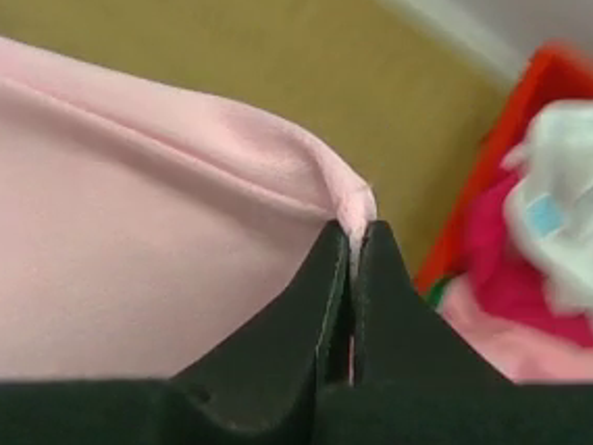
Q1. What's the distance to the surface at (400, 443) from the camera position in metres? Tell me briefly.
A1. 0.033 m.

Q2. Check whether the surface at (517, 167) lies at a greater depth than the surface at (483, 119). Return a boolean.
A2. False

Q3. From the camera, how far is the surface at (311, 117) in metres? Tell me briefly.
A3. It's about 0.618 m away.

